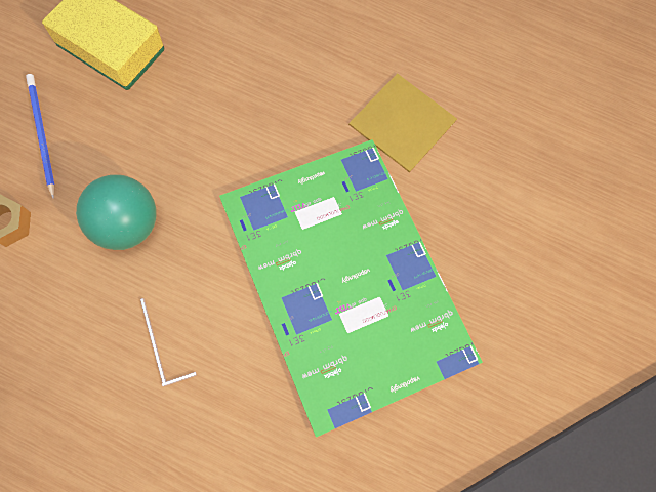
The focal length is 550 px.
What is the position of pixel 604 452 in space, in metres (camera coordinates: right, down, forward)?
(0.234, 0.176, 0.470)

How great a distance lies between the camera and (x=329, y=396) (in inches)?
18.46

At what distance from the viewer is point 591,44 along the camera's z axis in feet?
1.98

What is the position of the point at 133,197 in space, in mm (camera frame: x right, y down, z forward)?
(-164, -41, 455)

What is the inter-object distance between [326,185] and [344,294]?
0.11 metres

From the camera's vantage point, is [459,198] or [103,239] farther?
[459,198]

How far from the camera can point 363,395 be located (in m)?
0.47

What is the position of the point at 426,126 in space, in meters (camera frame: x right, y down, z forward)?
(0.100, -0.121, 0.557)

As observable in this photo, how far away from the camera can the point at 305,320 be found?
486 millimetres

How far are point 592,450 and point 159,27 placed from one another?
0.58 meters

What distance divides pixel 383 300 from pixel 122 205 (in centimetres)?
24.1

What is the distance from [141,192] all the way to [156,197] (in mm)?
54

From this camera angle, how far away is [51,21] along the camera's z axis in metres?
0.52

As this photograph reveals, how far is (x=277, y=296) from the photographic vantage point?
1.609 ft

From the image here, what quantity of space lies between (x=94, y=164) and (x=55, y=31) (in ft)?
0.44

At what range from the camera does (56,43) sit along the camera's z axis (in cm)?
55.2

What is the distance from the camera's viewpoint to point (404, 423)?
47.6 centimetres

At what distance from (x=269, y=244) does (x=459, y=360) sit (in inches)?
7.89

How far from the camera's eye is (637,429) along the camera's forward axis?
1.566ft
